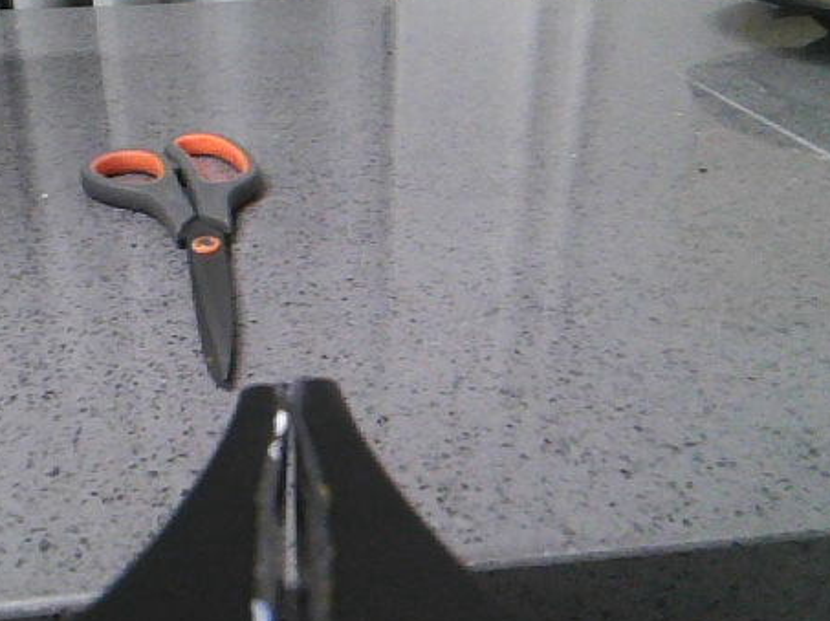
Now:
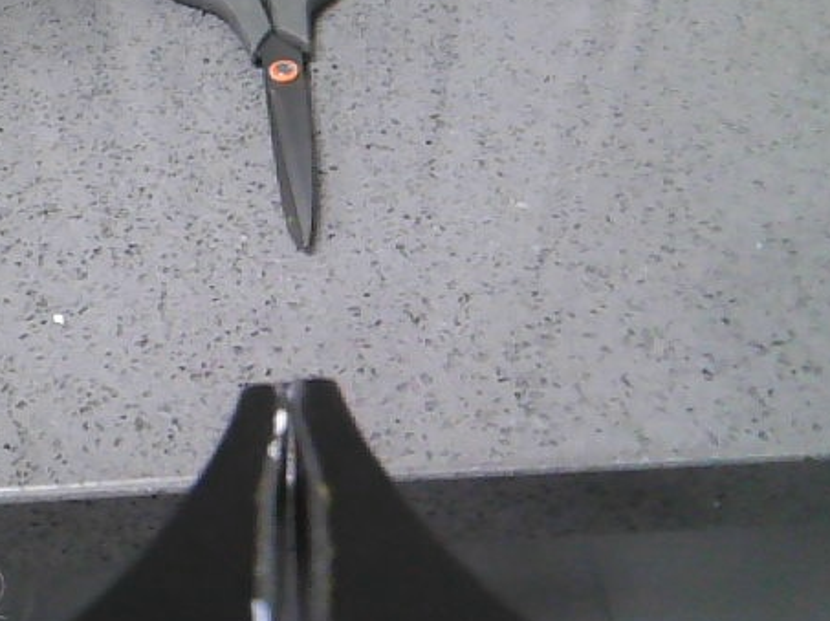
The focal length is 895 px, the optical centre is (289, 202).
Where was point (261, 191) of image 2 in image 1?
[182, 342]
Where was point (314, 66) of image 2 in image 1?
[236, 246]
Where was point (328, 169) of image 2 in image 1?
[249, 322]
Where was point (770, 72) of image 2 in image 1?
[652, 239]
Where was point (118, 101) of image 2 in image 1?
[45, 279]
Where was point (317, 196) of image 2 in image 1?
[237, 344]
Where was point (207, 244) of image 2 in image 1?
[126, 387]
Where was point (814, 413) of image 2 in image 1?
[735, 501]
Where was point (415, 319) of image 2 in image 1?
hidden
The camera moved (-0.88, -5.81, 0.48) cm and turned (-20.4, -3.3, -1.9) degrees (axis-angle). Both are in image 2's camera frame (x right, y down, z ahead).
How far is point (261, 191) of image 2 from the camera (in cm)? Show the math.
Same point in image 1: (182, 342)
Lens distortion: small
Corrected for the turn = (182, 342) rotated by (20.4, 3.3, 1.9) degrees = (235, 17)
Shift in y = 17 - 191 = -174 px
Pixels from centre = 17 - 202 = -185 px
Depth = (focal length * move down - pixels from centre * move ahead) / shift = (895 * (-5.81) - (-185) * 0.48) / (-174) = (-5199.95 - (-88.8)) / (-174) = -5111.15 / (-174) = 29.4 cm
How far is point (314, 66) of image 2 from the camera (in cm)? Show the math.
Same point in image 1: (236, 246)
Lens distortion: small
Corrected for the turn = (236, 246) rotated by (20.4, 3.3, 1.9) degrees = (291, -83)
Shift in y = -83 - 66 = -149 px
Pixels from centre = -83 - 202 = -285 px
Depth = (focal length * move down - pixels from centre * move ahead) / shift = (895 * (-5.81) - (-285) * 0.48) / (-149) = (-5199.95 - (-136.8)) / (-149) = -5063.15 / (-149) = 34.0 cm
